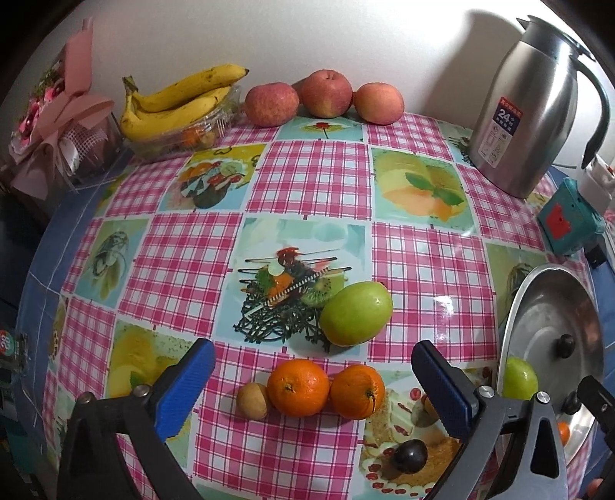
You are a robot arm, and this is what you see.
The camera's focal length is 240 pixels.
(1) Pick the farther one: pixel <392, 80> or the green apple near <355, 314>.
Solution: pixel <392, 80>
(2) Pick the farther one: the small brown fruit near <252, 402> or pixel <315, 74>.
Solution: pixel <315, 74>
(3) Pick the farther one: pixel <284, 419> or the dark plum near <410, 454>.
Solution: pixel <284, 419>
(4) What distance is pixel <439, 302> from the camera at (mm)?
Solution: 177 mm
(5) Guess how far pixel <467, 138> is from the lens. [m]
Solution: 0.286 m
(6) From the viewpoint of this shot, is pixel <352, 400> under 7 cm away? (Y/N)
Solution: N
